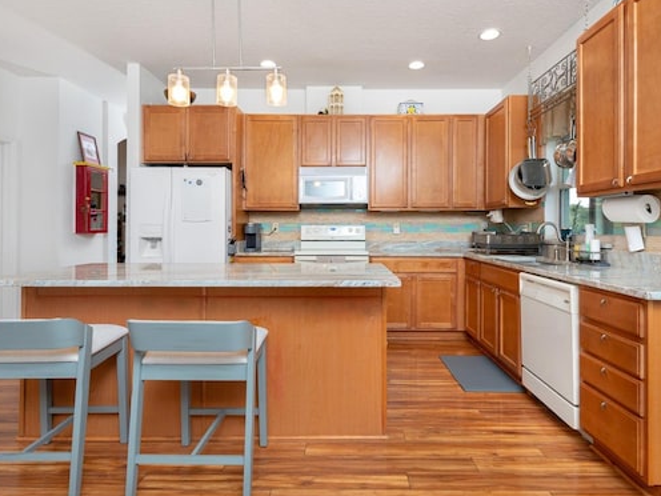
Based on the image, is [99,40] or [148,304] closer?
[148,304]

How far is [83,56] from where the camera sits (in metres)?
4.57

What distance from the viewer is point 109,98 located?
5.92 meters

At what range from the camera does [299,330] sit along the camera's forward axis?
7.71 ft

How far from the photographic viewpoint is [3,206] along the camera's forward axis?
4891 millimetres

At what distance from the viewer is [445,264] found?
4530 mm

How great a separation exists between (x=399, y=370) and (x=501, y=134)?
2344 millimetres

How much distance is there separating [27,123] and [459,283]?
4.63 m

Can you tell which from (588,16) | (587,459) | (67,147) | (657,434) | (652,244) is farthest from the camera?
(67,147)

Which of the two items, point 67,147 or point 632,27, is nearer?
point 632,27

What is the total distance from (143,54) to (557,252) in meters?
3.96

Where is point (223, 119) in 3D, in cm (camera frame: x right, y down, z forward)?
(-103, -125, 471)

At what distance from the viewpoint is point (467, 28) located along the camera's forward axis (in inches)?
143

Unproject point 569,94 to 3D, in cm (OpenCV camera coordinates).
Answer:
(173, -111, 331)

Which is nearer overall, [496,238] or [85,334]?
[85,334]

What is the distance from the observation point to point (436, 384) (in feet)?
10.6

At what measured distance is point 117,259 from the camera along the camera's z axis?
6591mm

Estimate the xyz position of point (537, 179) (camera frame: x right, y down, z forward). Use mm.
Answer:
(1713, -565, 3780)

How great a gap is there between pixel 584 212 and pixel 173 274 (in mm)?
2909

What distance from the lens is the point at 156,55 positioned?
4436 millimetres

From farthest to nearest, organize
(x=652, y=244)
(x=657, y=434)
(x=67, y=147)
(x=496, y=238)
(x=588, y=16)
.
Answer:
(x=67, y=147) > (x=496, y=238) > (x=588, y=16) > (x=652, y=244) > (x=657, y=434)

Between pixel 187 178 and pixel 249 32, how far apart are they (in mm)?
1428

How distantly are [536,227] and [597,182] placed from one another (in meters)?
1.75
